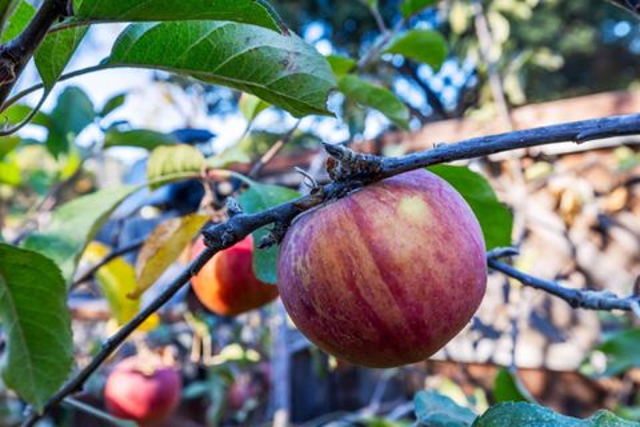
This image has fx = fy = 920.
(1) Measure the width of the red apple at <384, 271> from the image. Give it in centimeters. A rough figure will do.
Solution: 8 cm.
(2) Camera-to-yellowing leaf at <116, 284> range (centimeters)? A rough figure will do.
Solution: 58 cm.
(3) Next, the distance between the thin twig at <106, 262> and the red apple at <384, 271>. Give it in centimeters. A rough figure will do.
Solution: 24 cm.
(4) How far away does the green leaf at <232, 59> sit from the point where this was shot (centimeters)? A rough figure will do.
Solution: 37 cm.
